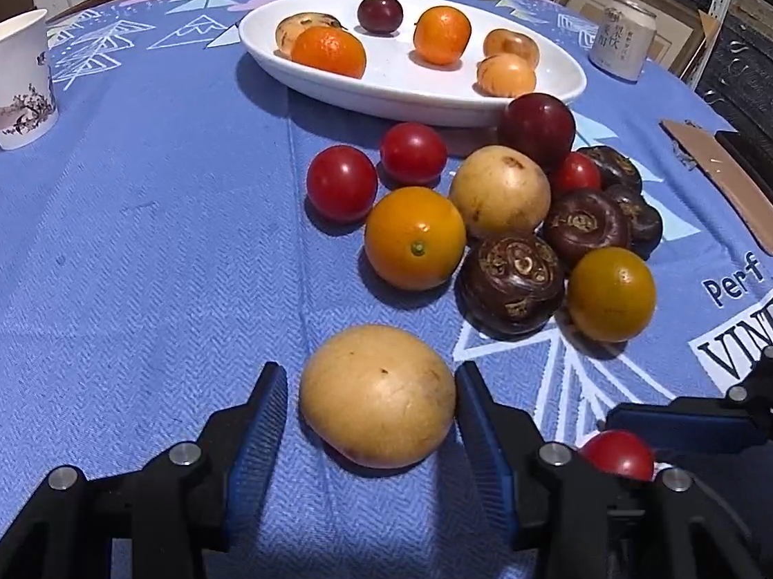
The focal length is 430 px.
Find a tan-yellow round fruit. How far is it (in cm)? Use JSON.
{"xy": [376, 392], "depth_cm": 10.4}
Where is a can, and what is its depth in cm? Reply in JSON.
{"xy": [626, 33], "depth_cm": 34.2}
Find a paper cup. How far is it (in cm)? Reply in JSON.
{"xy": [27, 79], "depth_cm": 18.9}
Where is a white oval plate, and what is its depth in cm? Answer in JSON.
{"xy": [449, 99], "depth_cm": 19.4}
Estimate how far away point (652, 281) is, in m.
0.138
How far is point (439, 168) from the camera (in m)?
0.195
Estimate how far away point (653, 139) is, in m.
0.284
